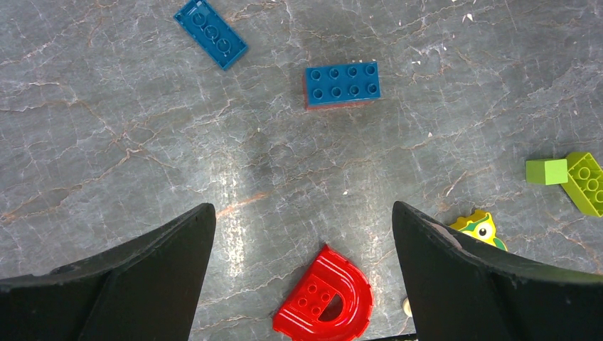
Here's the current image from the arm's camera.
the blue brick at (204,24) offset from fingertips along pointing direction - 0.20 meters
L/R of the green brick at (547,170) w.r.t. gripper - right
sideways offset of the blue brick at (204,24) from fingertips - left by 0.09 meters
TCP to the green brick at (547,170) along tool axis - 0.11 meters
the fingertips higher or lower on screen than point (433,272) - higher
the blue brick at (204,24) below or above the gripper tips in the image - above
